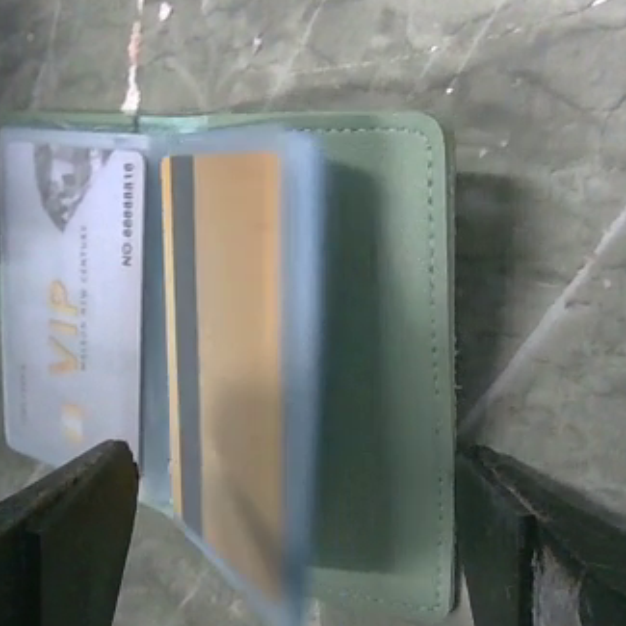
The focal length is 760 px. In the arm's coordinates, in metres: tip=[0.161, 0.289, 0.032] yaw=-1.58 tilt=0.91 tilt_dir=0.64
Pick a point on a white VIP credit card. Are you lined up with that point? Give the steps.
White VIP credit card: pixel (70, 191)
Spot straight below the gripper: (306, 453)
Gap right in the picture ≈ -0.082 m
Gap up in the picture ≈ 0.051 m
Picture right, in the arm's axes = (cos(yaw), sin(yaw)) = (cos(-1.58), sin(-1.58)) = (-0.009, -1.000)
Picture up, in the arm's axes = (-sin(yaw), cos(yaw)) = (1.000, -0.009)
Move = gap right * picture right + gap up * picture up = -0.082 * (-0.009, -1.000) + 0.051 * (1.000, -0.009) = (0.052, 0.082) m
Target = tip + move = (0.161, 0.289) + (0.052, 0.082) = (0.213, 0.371) m
Length of the move = sqrt(0.052^2 + 0.082^2) = 0.097 m
Lined up (within 0.02 m)? 0.097 >= 0.02, so no
